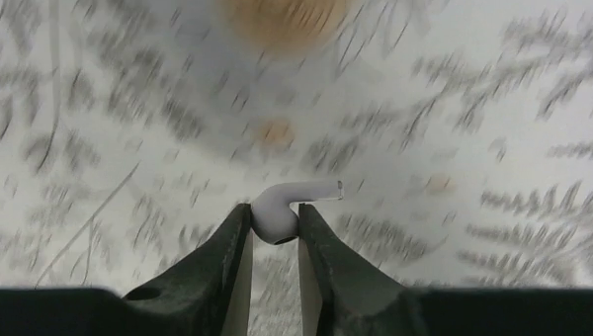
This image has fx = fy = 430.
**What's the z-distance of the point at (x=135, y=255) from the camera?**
around 213 millimetres

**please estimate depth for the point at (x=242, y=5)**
around 124 millimetres

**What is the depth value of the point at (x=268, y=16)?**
around 125 millimetres

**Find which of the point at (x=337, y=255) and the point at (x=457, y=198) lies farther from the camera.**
the point at (x=457, y=198)

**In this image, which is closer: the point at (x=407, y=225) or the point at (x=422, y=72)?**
the point at (x=422, y=72)

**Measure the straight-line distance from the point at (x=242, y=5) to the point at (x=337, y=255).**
around 77 millimetres

